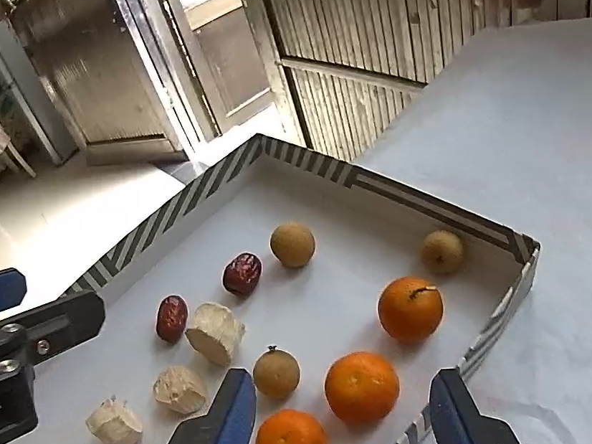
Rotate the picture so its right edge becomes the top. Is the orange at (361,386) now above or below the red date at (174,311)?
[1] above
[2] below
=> 1
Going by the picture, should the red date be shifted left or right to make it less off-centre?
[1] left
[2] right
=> 2
